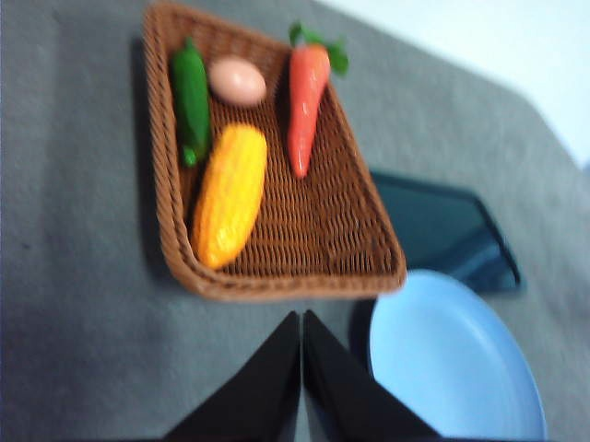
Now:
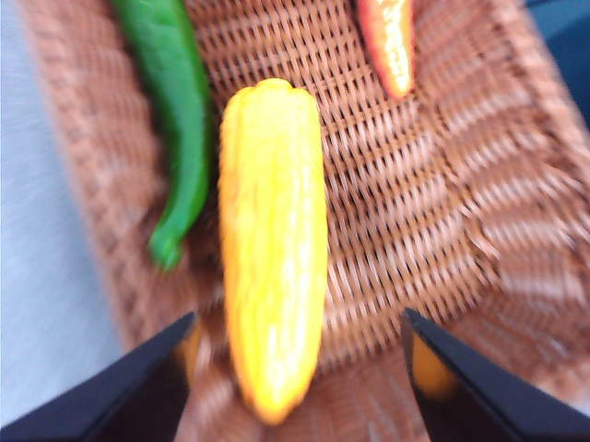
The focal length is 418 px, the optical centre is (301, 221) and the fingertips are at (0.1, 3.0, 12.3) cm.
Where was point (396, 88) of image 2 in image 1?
[299, 170]
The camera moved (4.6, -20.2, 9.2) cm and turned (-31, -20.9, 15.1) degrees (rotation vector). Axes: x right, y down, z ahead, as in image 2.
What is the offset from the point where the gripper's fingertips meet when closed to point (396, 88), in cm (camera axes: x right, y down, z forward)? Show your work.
In image 1: (299, 170)
Lens distortion: small
With the camera's turn undone = (299, 170) rotated by (31, 20.9, -15.1) degrees = (426, -141)
Disparity in y = -141 - 88 = -229 px
Pixels from centre = -141 - 221 = -362 px
Depth = (focal length · move down - pixels from centre · move ahead) / disparity = (418 · (-20.2) - (-362) · 9.2) / (-229) = (-8443.6 - (-3330.4)) / (-229) = -5113.2 / (-229) = 22.3 cm
Right of the camera = (x - centre x) · depth / focal length = (396 - 301) · 22.3 / 418 = 5.1 cm
Down from the camera = (y - centre y) · depth / focal length = (88 - 221) · 22.3 / 418 = -7.1 cm
Offset = (right, down, depth) - fingertips = (5.1, -7.1, 22.3) - (0.1, 3.0, 12.3) = (5.0, -10.1, 10.0) cm
Between the fingers? no
